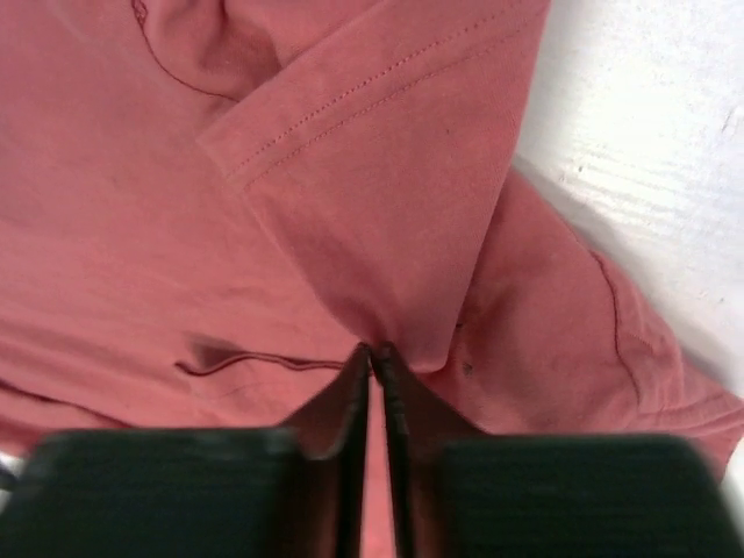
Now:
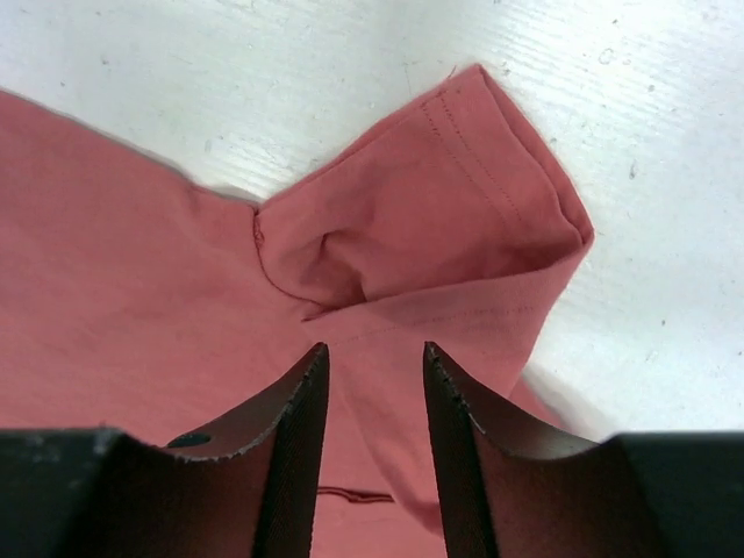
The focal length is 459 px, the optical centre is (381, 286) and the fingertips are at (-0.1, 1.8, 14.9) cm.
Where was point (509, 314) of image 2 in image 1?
[462, 37]
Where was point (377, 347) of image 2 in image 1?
[304, 152]
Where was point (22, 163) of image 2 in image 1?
out of view
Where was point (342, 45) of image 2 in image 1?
out of view
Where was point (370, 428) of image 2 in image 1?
[320, 273]
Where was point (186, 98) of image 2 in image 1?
out of view
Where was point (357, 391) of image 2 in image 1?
[294, 230]
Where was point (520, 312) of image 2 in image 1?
[477, 30]
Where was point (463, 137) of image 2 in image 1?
out of view
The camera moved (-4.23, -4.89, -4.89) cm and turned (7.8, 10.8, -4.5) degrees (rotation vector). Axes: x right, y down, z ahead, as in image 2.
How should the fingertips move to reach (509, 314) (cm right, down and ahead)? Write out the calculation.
In image 1: (462, 37)
Lens distortion: small
Without the rotation = (462, 37) rotated by (-7.8, -10.8, 4.5) degrees = (388, 120)
Disparity in y = 120 - 314 = -194 px
Pixels from centre = 120 - 286 = -166 px
Depth = (focal length · move down - pixels from centre · move ahead) / disparity = (459 · (-4.89) - (-166) · (-4.89)) / (-194) = (-2244.51 - 811.74) / (-194) = -3056.25 / (-194) = 15.8 cm
Right of the camera = (x - centre x) · depth / focal length = (509 - 381) · 15.8 / 459 = 4.4 cm
Down from the camera = (y - centre y) · depth / focal length = (314 - 286) · 15.8 / 459 = 1.0 cm
Offset = (right, down, depth) - fingertips = (4.4, 1.0, 15.8) - (-0.1, 1.8, 14.9) = (4.5, -0.8, 0.9) cm
Between the fingers? maybe
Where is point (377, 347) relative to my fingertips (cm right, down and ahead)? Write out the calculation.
In image 1: (304, 152)
Lens distortion: small
Without the rotation = (304, 152) rotated by (-7.8, -10.8, 4.5) degrees = (224, 204)
Disparity in x = 224 - 377 = -153 px
Pixels from centre = 224 - 381 = -157 px
Depth = (focal length · move right - pixels from centre · move ahead) / disparity = (459 · (-4.23) - (-157) · (-4.89)) / (-153) = (-1941.57 - 767.73) / (-153) = -2709.3 / (-153) = 17.7 cm
Right of the camera = (x - centre x) · depth / focal length = (377 - 381) · 17.7 / 459 = -0.2 cm
Down from the camera = (y - centre y) · depth / focal length = (347 - 286) · 17.7 / 459 = 2.4 cm
Offset = (right, down, depth) - fingertips = (-0.2, 2.4, 17.7) - (-0.1, 1.8, 14.9) = (-0.1, 0.6, 2.8) cm
Between the fingers? no
